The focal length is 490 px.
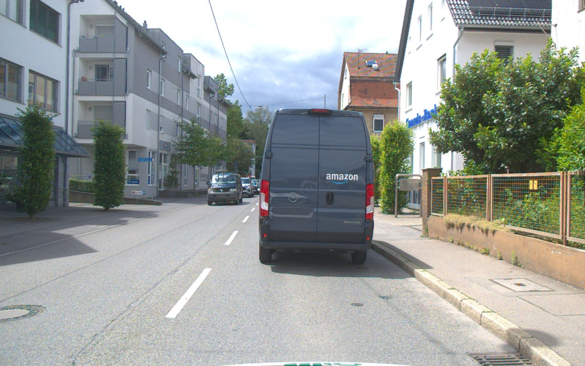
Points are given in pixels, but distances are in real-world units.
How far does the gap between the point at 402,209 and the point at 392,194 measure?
0.90 meters

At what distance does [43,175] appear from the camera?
16.8 m

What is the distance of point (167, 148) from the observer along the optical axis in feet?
136

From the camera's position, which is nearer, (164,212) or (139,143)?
(164,212)

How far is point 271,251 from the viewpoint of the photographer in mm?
8725

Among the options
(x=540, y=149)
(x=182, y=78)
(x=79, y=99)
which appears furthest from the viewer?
(x=182, y=78)

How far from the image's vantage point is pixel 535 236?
7.99m

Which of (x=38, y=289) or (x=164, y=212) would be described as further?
(x=164, y=212)

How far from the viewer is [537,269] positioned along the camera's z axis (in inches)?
302

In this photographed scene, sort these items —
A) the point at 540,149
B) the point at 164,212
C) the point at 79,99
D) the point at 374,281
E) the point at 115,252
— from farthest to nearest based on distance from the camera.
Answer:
the point at 79,99, the point at 164,212, the point at 115,252, the point at 540,149, the point at 374,281

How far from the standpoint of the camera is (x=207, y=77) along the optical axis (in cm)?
5635

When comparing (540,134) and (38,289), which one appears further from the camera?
(540,134)

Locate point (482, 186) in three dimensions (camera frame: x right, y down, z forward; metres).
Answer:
(4.10, 0.13, 10.87)

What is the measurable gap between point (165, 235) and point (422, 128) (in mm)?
14803

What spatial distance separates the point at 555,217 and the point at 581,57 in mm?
3882

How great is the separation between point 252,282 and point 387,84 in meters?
41.4

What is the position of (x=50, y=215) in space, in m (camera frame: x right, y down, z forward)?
(-9.90, 1.34, 19.71)

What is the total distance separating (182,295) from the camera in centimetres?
637

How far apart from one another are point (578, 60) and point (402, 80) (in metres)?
18.7

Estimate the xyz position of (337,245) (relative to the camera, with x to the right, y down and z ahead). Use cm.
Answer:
(67, 104, 824)

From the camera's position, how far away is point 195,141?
139 feet

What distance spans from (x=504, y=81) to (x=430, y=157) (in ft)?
43.9

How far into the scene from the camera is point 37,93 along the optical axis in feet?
82.8
